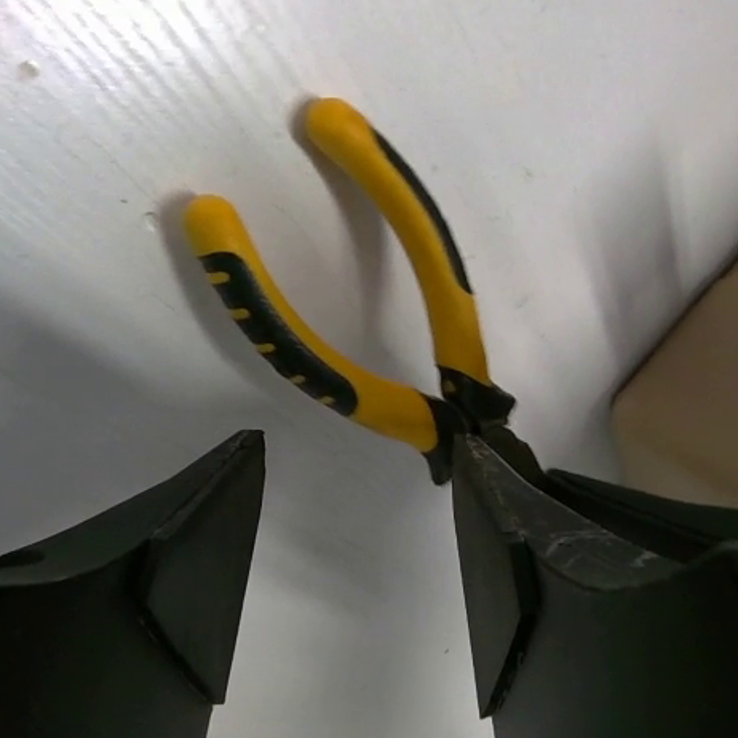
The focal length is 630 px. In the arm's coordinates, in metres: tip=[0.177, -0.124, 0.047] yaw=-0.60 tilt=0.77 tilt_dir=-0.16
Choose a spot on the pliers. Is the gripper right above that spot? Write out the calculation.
Pliers: pixel (473, 406)
Spot straight below the gripper: (272, 377)
Error right in the picture ≈ 0.035 m
Error up in the picture ≈ -0.004 m
Picture right, in the arm's axes = (cos(yaw), sin(yaw)) = (cos(-0.60), sin(-0.60)) = (0.825, -0.565)
Picture up, in the arm's axes = (-sin(yaw), cos(yaw)) = (0.565, 0.825)
Move = error right × picture right + error up × picture up = 0.035 × (0.825, -0.565) + (-0.004) × (0.565, 0.825) = (0.027, -0.023) m
Goal = tip + move = (0.177, -0.124) + (0.027, -0.023) = (0.204, -0.147) m
Distance to move = √(0.027² + (-0.023)²) = 0.035 m
Lined up (within 0.02 m)? 0.035 ≥ 0.02, so no
